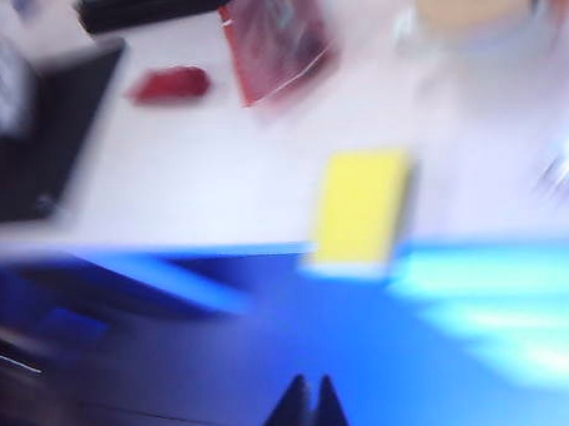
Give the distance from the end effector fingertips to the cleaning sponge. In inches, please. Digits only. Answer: 13.5
